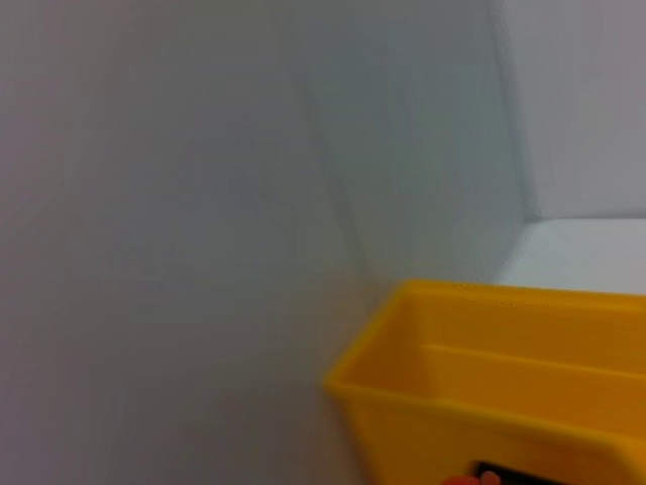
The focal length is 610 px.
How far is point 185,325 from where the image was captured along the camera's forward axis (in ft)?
1.102

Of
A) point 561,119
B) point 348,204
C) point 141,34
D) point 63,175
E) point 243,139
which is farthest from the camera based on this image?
point 561,119

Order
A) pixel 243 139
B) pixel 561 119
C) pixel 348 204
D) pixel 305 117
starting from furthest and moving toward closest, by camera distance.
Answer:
pixel 561 119
pixel 348 204
pixel 305 117
pixel 243 139

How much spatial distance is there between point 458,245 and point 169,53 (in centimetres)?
43.6

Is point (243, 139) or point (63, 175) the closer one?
point (63, 175)

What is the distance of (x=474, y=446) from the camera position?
362 millimetres

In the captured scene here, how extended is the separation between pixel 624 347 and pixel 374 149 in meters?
0.249

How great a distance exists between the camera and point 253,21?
15.82 inches

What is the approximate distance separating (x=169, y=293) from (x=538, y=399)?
0.986ft

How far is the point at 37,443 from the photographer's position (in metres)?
0.262

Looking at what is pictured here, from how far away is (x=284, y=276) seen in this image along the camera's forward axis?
1.364 ft

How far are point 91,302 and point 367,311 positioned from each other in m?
0.265

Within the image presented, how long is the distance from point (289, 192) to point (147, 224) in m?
0.130

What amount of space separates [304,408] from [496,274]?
0.357 meters

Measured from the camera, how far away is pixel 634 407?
0.434 meters

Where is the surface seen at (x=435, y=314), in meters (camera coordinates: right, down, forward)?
(0.094, 0.055, 0.486)

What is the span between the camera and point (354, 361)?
1.518 feet

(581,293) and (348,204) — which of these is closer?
(581,293)

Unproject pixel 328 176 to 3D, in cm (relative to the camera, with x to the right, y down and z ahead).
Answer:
(1.0, -5.3, 47.1)

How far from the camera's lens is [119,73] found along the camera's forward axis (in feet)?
1.008

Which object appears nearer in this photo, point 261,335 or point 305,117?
point 261,335

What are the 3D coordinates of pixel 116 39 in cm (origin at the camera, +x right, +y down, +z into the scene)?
(-9.9, -10.2, 30.7)

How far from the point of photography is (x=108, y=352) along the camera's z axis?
0.962ft
